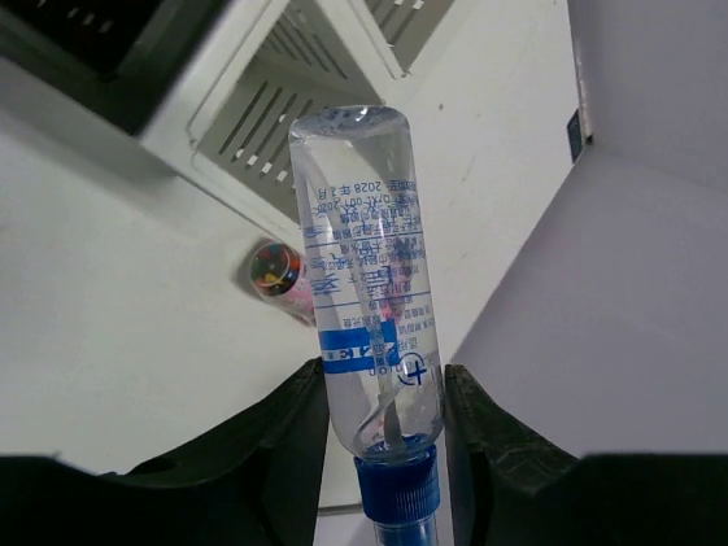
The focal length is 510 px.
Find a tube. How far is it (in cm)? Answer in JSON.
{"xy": [367, 273], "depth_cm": 12.6}
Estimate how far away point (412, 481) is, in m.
0.134
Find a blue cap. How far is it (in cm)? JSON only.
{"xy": [396, 512], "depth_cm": 13.5}
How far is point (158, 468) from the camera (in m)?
0.071
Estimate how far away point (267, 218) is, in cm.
23.1
